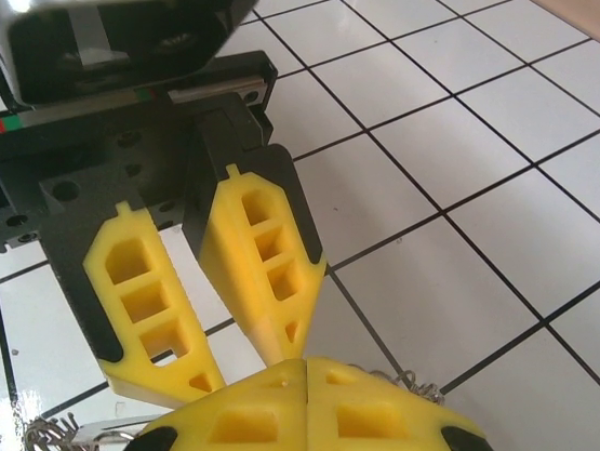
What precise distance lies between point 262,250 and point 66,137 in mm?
63

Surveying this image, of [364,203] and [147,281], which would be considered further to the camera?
[364,203]

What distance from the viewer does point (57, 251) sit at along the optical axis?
0.336ft

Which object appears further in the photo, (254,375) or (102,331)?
(102,331)

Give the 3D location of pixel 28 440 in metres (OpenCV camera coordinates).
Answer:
(-0.144, 0.114, 0.224)

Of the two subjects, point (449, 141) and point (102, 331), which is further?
point (449, 141)

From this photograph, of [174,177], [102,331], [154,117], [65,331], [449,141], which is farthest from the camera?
[449,141]

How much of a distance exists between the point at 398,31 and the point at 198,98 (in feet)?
1.26

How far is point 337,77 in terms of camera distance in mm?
410

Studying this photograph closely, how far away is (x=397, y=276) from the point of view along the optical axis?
290mm

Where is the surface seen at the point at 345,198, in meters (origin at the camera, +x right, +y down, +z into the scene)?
(0.035, -0.021, 0.326)

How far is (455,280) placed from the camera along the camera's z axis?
0.29m

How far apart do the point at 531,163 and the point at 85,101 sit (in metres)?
0.34

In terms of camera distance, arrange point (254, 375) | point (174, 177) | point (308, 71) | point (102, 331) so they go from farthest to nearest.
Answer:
point (308, 71)
point (174, 177)
point (102, 331)
point (254, 375)

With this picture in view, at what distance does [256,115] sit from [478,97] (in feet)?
1.01

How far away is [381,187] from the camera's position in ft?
1.09

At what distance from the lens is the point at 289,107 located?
1.259ft

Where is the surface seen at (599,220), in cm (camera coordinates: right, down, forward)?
(22.8, -0.4, 32.2)

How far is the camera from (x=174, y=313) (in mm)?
112

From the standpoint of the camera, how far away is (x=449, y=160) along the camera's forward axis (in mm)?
351

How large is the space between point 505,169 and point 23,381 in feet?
1.21

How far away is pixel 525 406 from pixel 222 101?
237 millimetres

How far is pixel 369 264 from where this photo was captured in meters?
0.29
